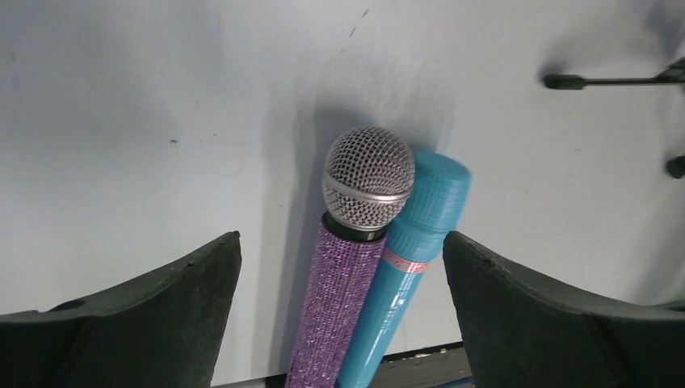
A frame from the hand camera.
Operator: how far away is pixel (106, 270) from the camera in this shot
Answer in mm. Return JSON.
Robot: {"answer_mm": 200}
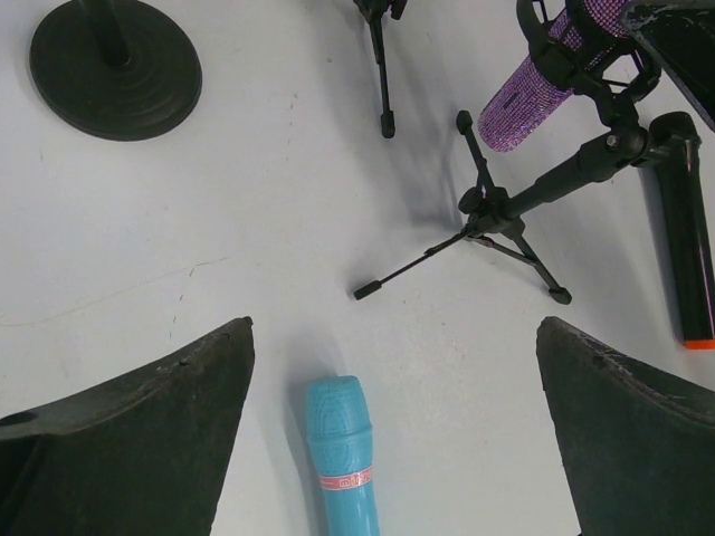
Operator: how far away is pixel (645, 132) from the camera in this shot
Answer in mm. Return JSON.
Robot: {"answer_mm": 235}
